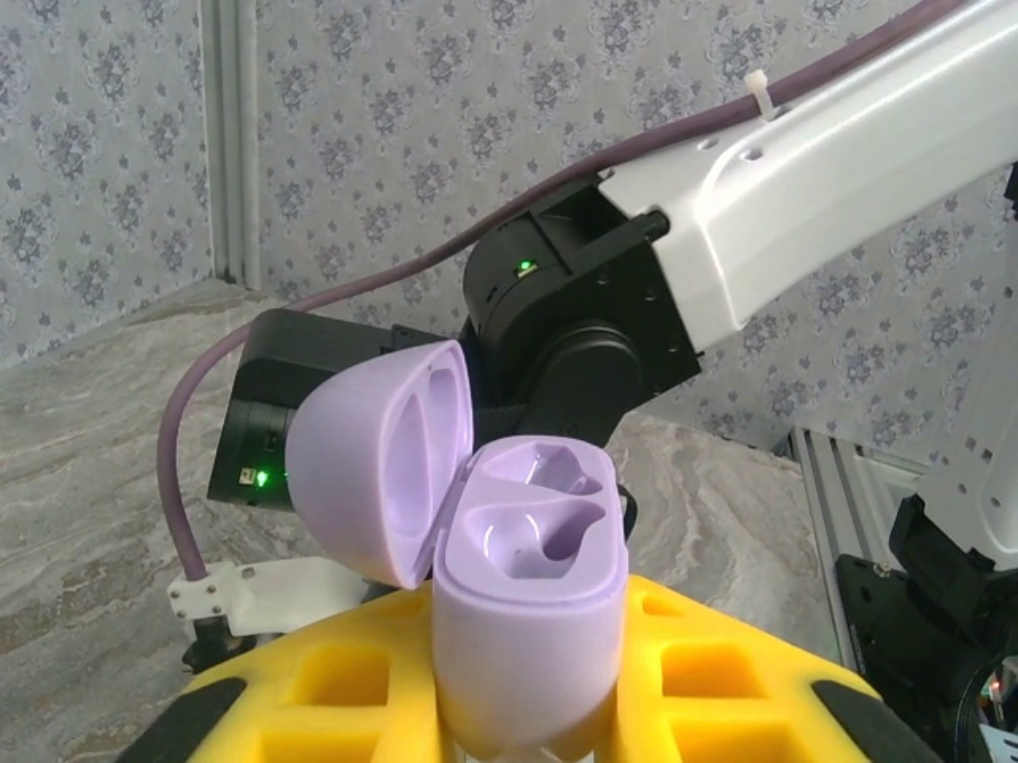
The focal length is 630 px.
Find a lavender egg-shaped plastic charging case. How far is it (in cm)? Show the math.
Location: (514, 523)
Edges: (366, 363), (610, 709)
Span in pixels = √((610 - 366)² + (709 - 363)²) = 423 px
True span ≈ 4.6 cm
Distance from the camera = focal length · true span / span in pixels = 630 · 4.6 / 423 = 6.9 cm
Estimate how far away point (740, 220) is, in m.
0.197
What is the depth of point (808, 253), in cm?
21.2
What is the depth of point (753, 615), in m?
0.464
